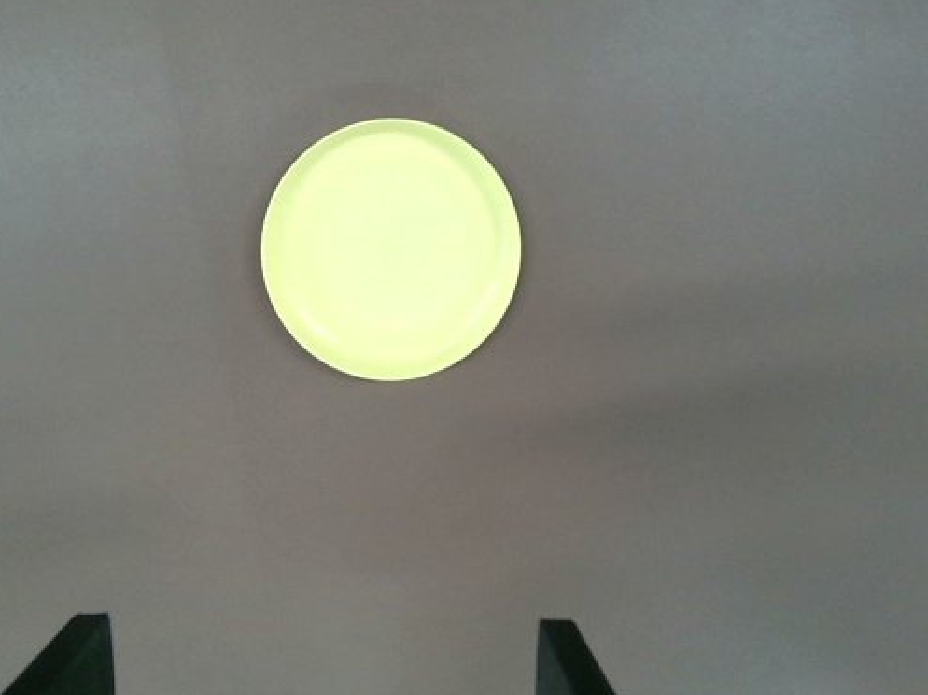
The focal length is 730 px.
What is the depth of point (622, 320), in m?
0.543
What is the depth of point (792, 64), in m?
0.499
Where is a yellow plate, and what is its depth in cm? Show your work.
Pixel: (389, 251)
Edges: (391, 120), (391, 380)
Apparent size = 380 − 120 = 260 px
True size ≈ 18.4 cm
Depth = focal length × true size ÷ apparent size = 730 × 18.4 ÷ 260 = 51.7 cm
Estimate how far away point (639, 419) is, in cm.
56.4
